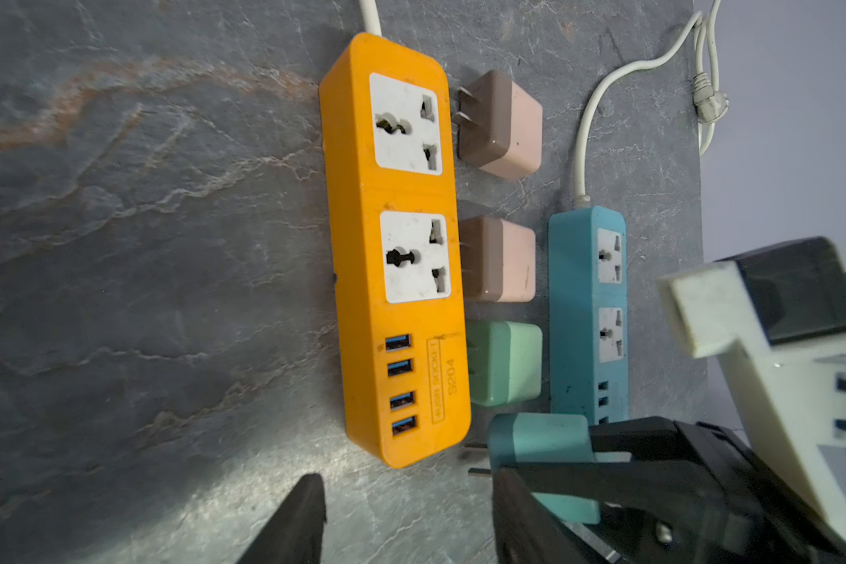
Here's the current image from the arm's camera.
Question: Drawing a vertical divider line midway between the orange power strip near (383, 93) and the blue power strip near (587, 233), which side of it is the blue power strip near (587, 233) on, right or left?
Answer: Right.

Question: The arm sets a ruler down so it separates the blue power strip near (587, 233) from the orange power strip near (383, 93). Which side of the ruler is the orange power strip near (383, 93) on in the image, left or right?
Answer: Left.

Question: If someone slid the plug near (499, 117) farther out on the gripper's same side, would it move right or left as seen by the camera?
Answer: Right.

Question: Suppose someone stood far beyond both objects, looking straight back toward the camera. Which would be nearer to them, the blue power strip near (587, 233) or the orange power strip near (383, 93)?
Answer: The blue power strip.

Question: Under the convention that brightness falls off with distance from the lens in a depth image, which object shows up more brightly, the orange power strip near (383, 93) or the blue power strip near (587, 233)?
Answer: The orange power strip.

Question: Viewing the camera frame correctly, on which side of the gripper is the plug, right or left?
Answer: Right.

